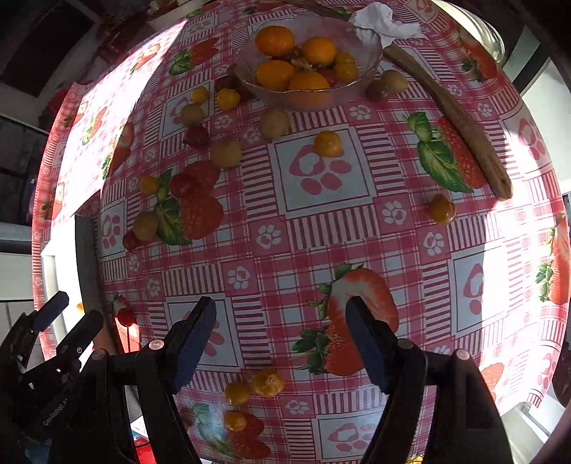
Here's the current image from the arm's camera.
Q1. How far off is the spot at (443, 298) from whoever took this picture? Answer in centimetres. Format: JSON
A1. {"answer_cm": 13.3}

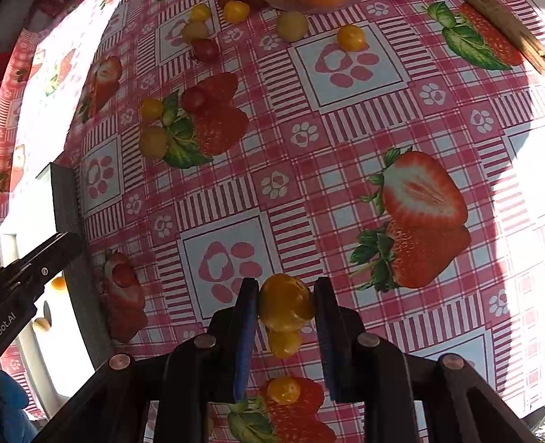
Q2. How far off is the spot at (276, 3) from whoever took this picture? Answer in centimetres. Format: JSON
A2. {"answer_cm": 17.7}

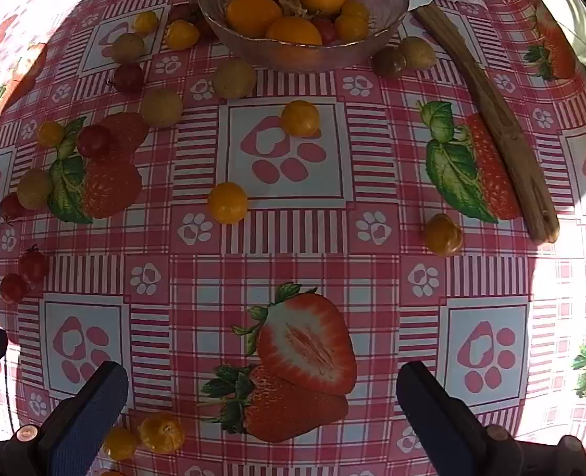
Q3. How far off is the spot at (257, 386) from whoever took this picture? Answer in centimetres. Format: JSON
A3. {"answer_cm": 15.7}

